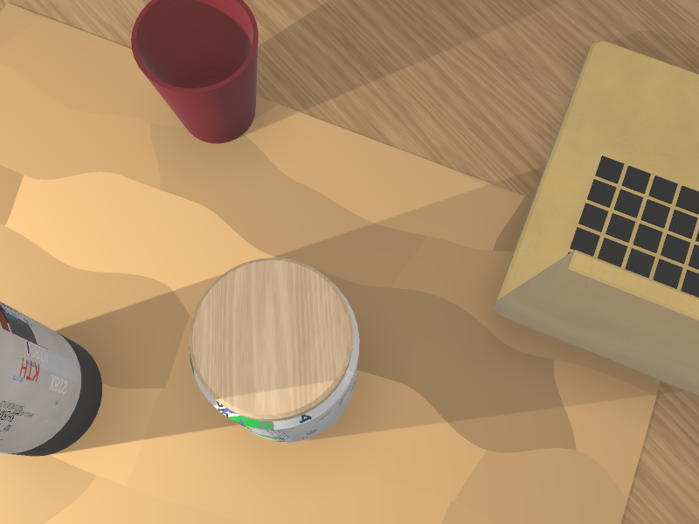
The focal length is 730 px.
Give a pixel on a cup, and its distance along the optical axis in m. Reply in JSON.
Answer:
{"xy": [201, 59], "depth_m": 0.508}

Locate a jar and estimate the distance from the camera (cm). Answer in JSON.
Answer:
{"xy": [275, 348], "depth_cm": 34.4}

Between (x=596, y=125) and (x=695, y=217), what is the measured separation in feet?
0.301

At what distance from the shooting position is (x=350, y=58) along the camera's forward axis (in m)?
0.540

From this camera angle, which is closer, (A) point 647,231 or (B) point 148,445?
(B) point 148,445

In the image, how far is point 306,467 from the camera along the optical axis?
45.3 cm

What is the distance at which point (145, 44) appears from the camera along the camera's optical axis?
45.3cm

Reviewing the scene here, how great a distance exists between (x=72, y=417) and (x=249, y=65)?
23.2 centimetres

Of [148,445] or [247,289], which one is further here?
[148,445]

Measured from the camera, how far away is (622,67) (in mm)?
526

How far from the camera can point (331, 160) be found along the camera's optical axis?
0.515 metres

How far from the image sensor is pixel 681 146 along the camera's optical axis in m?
0.508

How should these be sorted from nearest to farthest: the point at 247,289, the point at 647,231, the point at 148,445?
1. the point at 247,289
2. the point at 148,445
3. the point at 647,231

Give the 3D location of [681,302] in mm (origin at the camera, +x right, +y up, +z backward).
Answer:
(124, -15, -271)

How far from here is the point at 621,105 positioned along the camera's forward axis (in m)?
0.517

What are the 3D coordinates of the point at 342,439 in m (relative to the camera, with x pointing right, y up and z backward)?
(-0.005, -0.112, -0.459)

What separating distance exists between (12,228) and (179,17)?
183 mm

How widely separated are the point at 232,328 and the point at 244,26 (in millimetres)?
215

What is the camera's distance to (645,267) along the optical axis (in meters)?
0.481
